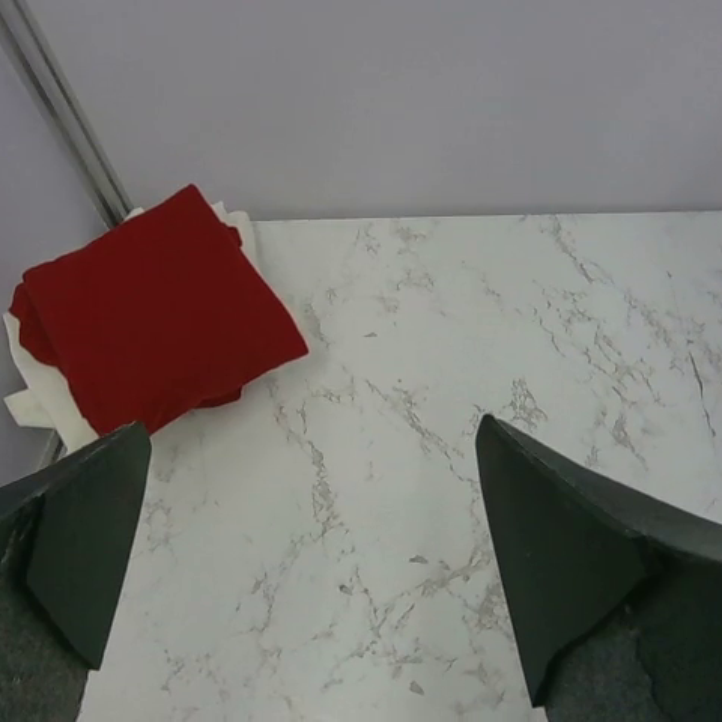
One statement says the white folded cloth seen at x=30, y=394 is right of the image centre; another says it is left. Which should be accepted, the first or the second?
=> The second.
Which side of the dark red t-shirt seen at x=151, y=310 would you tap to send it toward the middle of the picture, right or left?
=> Left.
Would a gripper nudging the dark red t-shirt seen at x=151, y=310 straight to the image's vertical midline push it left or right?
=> Right.
